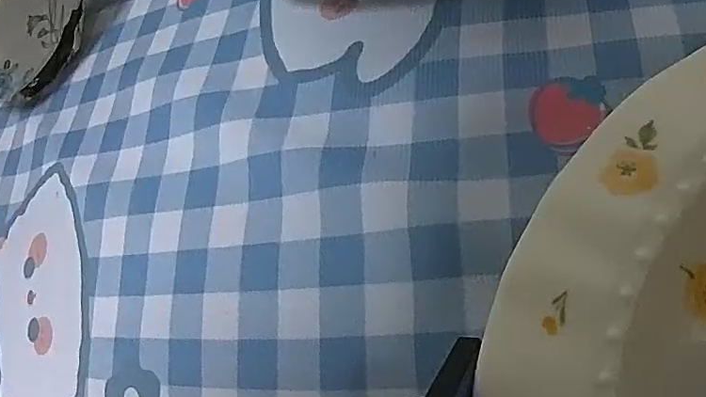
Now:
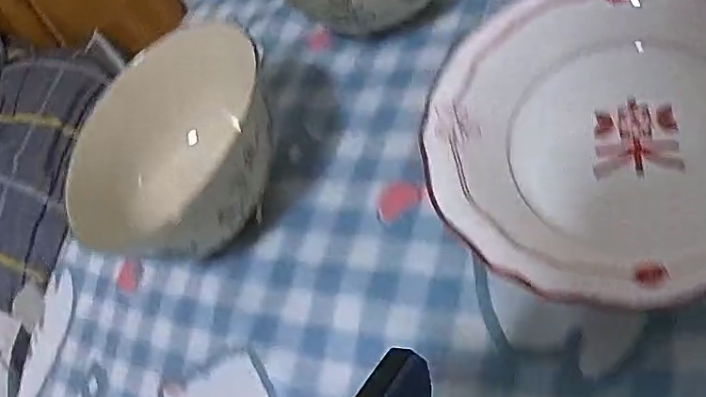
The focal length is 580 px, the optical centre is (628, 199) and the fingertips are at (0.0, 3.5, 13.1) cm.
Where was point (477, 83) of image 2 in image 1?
out of view
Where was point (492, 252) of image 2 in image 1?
out of view
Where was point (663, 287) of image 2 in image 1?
out of view
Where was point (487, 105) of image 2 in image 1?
out of view
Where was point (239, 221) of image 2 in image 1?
[52, 39]
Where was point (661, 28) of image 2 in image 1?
out of view
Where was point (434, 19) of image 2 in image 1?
out of view
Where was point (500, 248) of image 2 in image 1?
out of view
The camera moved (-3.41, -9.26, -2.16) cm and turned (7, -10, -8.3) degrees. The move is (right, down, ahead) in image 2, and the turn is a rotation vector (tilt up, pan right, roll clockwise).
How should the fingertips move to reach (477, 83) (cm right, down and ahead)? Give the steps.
Match in image 1: out of view, so can't triangulate
Depth ≈ 25.3 cm
Right of the camera ≈ -6.8 cm
Down from the camera ≈ -5.3 cm
From the fingertips = (right, down, depth) - fingertips = (-6.8, -5.3, 25.3) - (0.0, 3.5, 13.1) = (-6.8, -8.8, 12.2) cm
Between the fingers? no
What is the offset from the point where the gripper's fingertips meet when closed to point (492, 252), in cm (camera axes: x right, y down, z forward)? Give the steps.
Match in image 1: out of view, so can't triangulate
Depth ≈ 20.3 cm
Right of the camera = (x - centre x) · depth / focal length = (492 - 628) · 20.3 / 580 = -4.8 cm
Down from the camera = (y - centre y) · depth / focal length = (252 - 199) · 20.3 / 580 = 1.9 cm
From the fingertips = (right, down, depth) - fingertips = (-4.8, 1.9, 20.3) - (0.0, 3.5, 13.1) = (-4.8, -1.6, 7.2) cm
Between the fingers? no
